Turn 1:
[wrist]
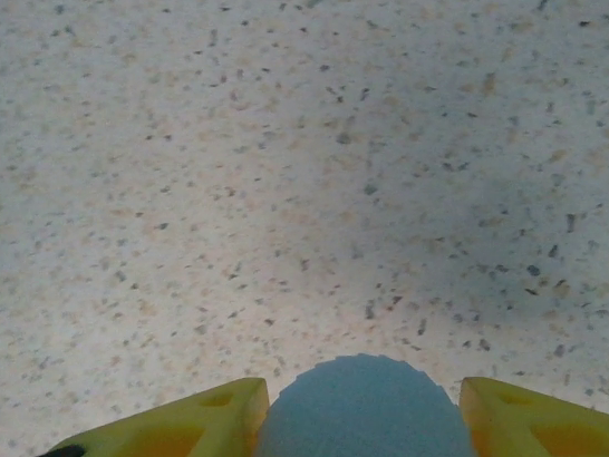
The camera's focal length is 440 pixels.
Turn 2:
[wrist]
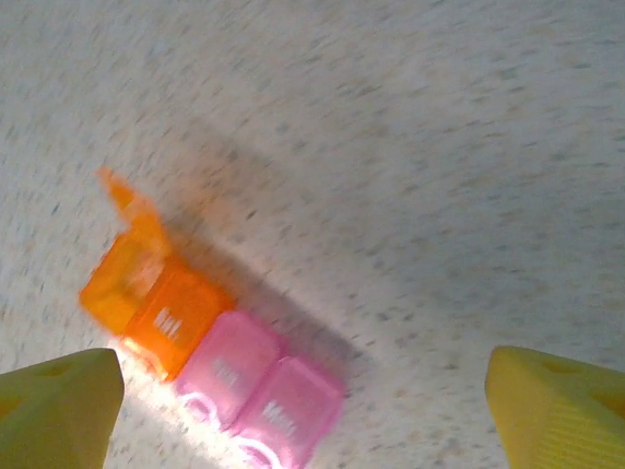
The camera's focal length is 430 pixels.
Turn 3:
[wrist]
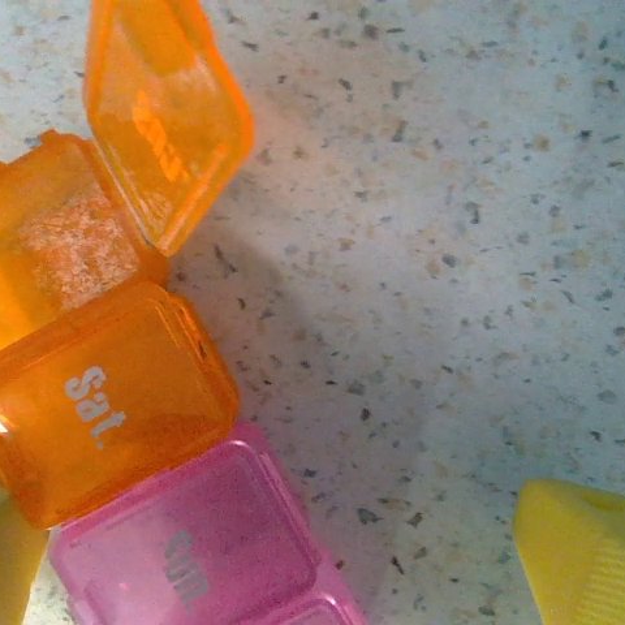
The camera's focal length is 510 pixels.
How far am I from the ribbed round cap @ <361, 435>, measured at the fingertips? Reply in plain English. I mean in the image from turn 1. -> Around 2.0cm to the ribbed round cap @ <361, 435>.
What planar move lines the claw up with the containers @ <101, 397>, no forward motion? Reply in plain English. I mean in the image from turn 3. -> Adjust 2.9cm left and 2.4cm up.
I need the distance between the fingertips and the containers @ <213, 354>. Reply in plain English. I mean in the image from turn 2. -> Looks like 8.1cm.
